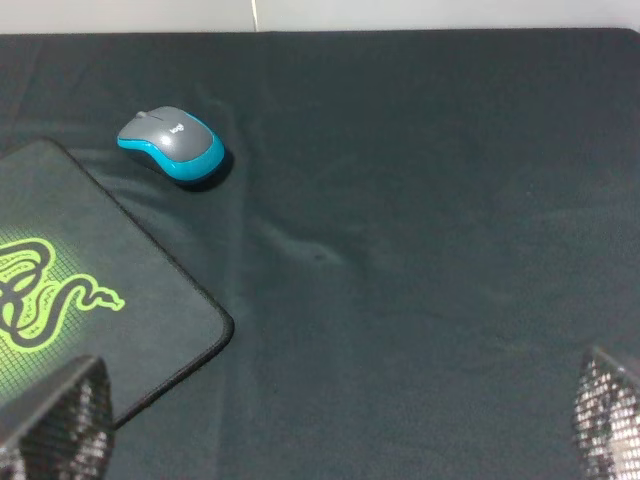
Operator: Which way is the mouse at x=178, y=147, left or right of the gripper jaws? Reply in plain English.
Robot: Left, judging by the image.
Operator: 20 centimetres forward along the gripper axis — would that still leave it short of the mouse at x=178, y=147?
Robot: Yep.
